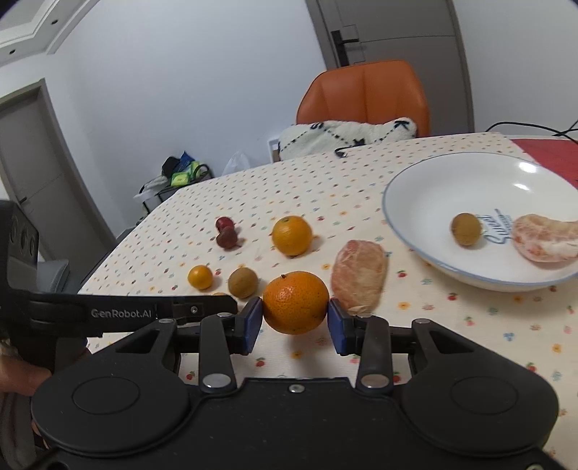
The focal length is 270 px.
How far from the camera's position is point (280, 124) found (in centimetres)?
168.7

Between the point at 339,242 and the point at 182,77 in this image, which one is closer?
the point at 339,242

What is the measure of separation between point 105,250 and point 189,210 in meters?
2.656

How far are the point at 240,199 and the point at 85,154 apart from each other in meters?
2.739

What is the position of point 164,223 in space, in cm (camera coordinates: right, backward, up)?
(-24.0, -44.9, 2.7)

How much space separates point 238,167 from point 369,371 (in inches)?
66.32

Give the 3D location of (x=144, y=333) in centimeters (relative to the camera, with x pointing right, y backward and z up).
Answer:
(-5.1, -7.5, -3.2)

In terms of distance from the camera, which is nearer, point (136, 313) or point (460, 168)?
point (136, 313)

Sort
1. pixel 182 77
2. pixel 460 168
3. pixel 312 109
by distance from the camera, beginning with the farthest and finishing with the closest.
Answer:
pixel 182 77, pixel 312 109, pixel 460 168

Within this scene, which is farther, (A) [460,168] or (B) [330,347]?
(A) [460,168]

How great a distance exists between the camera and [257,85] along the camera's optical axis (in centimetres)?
154.4

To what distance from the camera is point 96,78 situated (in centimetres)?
156.1

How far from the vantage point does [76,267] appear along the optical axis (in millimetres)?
1947

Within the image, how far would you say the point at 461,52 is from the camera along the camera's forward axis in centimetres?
113.0

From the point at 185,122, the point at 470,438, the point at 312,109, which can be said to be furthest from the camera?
the point at 185,122

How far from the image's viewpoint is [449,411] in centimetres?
4.1

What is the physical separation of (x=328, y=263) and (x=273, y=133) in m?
1.669

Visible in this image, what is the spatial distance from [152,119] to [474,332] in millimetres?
2294

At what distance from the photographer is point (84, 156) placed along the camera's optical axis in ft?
6.678

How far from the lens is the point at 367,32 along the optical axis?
121.7cm

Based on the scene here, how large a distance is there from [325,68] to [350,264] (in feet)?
5.314

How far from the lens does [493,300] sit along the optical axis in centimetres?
15.2

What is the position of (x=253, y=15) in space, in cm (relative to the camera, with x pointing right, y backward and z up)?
(-27.6, -125.1, 139.9)
